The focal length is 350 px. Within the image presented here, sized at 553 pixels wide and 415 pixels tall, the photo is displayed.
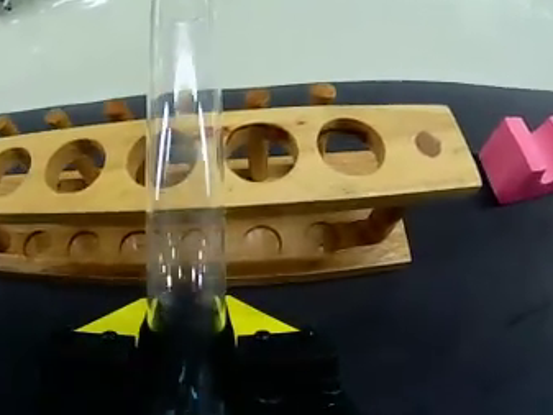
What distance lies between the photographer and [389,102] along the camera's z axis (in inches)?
9.16

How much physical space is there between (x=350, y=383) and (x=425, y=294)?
0.060 metres

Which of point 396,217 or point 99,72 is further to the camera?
point 99,72

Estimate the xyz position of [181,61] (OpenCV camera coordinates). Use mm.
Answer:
(-29, -47, 102)

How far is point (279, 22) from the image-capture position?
163.2 centimetres

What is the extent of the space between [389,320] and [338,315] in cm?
2.7

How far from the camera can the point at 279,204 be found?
96 millimetres

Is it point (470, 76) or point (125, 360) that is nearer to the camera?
point (125, 360)

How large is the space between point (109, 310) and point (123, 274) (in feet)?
0.066

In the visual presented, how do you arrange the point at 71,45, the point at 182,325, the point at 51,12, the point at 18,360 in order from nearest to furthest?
the point at 182,325
the point at 18,360
the point at 71,45
the point at 51,12

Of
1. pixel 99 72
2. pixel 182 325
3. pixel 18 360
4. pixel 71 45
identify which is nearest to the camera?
pixel 182 325

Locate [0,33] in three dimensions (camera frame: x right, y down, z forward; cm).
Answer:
(-184.3, -120.1, 159.8)

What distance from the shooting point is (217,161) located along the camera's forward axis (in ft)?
0.325

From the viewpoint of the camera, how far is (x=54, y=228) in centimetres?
15.8

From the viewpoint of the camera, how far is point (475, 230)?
7.41 inches

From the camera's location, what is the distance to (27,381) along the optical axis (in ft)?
0.415

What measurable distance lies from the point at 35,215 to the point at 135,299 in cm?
7.9

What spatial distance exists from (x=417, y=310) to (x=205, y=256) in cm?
12.2

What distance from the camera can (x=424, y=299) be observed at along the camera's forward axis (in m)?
0.167

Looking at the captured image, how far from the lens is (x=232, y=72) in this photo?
1415mm

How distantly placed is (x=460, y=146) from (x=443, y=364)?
110 mm

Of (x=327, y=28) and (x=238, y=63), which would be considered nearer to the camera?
(x=238, y=63)

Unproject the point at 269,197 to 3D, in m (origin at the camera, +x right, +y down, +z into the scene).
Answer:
(-0.002, -0.003, 0.096)
